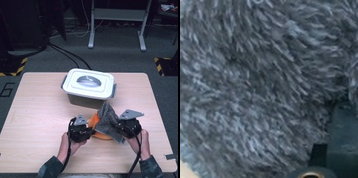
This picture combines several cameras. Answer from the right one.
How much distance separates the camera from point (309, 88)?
around 9.8 cm

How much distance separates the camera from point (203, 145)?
around 10.2 cm

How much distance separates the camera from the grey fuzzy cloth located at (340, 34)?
around 9.3 cm

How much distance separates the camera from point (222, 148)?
around 10.1 cm

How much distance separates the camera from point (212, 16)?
around 10.0 cm

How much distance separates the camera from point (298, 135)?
around 10.1 cm

